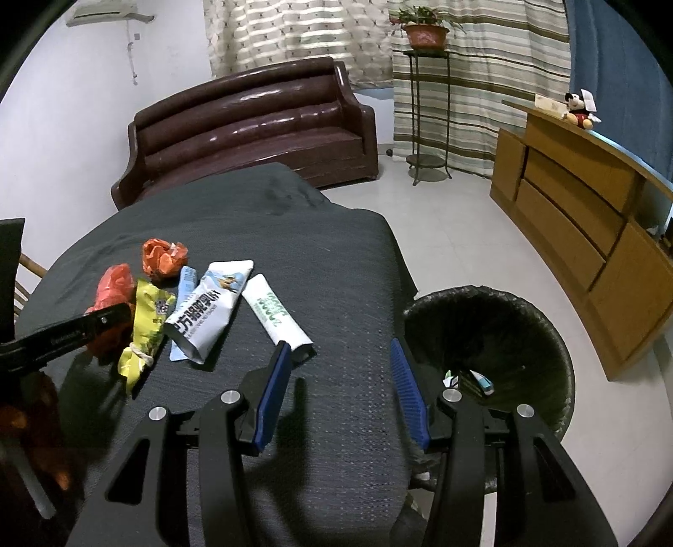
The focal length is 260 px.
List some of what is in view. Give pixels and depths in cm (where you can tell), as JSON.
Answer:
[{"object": "black-lined trash bin", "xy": [496, 349], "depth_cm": 29.5}, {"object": "white tube", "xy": [278, 312], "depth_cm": 16.0}, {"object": "dark brown sofa", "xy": [253, 126], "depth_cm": 159.9}, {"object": "wooden cabinet", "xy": [589, 211]}, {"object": "plush toy", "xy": [581, 110]}, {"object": "metal plant stand", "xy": [426, 161], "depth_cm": 158.9}]

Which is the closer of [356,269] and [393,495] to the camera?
[393,495]

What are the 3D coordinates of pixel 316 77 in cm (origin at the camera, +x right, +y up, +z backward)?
(-19.7, 163.0, -156.4)

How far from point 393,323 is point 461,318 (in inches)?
7.51

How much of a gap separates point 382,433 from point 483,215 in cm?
149.6

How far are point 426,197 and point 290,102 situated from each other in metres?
1.29

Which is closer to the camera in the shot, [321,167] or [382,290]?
[382,290]

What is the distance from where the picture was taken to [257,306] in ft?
0.56

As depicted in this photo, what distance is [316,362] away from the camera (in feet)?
0.47

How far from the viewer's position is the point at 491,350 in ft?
0.99

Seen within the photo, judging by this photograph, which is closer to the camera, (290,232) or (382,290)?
(382,290)

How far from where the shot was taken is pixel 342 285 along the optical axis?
0.602ft

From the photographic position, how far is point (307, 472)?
0.10 m

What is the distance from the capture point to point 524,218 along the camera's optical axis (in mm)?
1072

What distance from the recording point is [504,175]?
46.06 inches

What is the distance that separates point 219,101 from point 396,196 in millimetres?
1564

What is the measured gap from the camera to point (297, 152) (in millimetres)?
1438

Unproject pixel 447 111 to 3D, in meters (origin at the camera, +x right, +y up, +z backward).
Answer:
(0.720, 1.167, -1.361)
